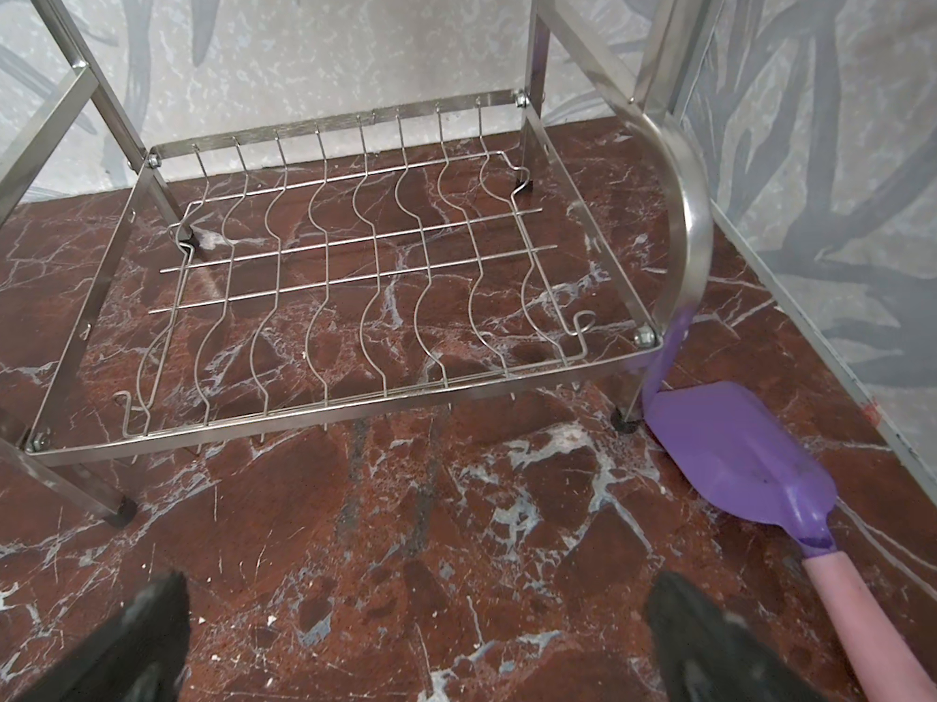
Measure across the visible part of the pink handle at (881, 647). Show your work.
Physical span ~ 2.2 cm
Edge pixels: (852, 666), (900, 636)
Span in pixels = sqrt((900 - 852)**2 + (666 - 636)**2) = 57 px
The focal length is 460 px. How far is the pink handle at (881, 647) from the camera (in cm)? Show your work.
Depth = focal length * physical span / span in pixels = 460 * 2.2 / 57 = 17.8 cm
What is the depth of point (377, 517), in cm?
26.3
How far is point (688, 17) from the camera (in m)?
0.18
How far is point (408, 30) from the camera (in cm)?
44.6
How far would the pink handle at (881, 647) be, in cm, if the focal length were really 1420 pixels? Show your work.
Depth = focal length * physical span / span in pixels = 1420 * 2.2 / 57 = 54.8 cm
